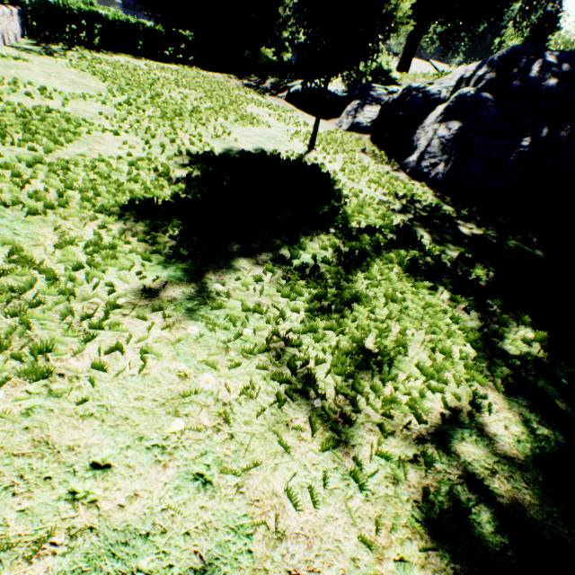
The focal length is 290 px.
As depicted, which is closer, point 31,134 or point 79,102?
point 31,134

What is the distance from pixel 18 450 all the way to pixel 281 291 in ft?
5.89

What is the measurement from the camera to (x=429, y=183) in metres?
6.38

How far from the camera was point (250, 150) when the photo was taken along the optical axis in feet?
19.0

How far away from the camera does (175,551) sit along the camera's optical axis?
1.15 m

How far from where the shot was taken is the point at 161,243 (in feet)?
8.77

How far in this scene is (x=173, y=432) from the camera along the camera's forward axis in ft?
4.85

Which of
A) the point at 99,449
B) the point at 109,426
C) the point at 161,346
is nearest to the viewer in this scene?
the point at 99,449

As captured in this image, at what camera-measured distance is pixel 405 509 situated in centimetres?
146

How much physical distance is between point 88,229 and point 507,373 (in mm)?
3730

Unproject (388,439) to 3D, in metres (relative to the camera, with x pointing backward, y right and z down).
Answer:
(-1.72, 0.60, 0.91)

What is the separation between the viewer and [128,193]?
11.1 ft

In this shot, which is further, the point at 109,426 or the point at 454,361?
the point at 454,361

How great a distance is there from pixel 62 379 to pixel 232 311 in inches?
43.2

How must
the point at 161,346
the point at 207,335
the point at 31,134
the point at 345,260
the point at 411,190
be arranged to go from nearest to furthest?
the point at 161,346 < the point at 207,335 < the point at 345,260 < the point at 31,134 < the point at 411,190

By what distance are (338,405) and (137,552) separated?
1.16 m

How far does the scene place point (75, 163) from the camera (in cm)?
356

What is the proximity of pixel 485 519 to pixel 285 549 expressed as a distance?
1074mm

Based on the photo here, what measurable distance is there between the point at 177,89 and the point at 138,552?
38.6ft

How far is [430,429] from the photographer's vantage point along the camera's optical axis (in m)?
1.83

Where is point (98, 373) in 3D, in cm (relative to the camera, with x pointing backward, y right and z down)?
(-160, -105, 48)

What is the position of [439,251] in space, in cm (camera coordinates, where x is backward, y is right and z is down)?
(-386, 204, -49)
